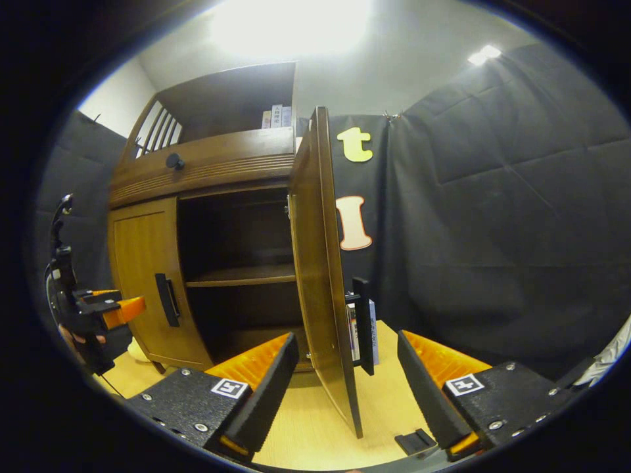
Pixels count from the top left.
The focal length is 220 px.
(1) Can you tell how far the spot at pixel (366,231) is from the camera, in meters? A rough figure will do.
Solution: around 1.12 meters
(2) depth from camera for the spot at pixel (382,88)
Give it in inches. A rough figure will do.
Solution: around 46 inches
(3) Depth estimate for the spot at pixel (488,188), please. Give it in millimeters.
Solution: around 529 millimeters
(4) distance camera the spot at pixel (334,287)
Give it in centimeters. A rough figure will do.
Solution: around 16 centimeters
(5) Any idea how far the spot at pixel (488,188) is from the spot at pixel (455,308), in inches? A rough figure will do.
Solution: around 21 inches
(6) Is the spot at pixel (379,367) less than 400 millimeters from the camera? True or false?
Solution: false
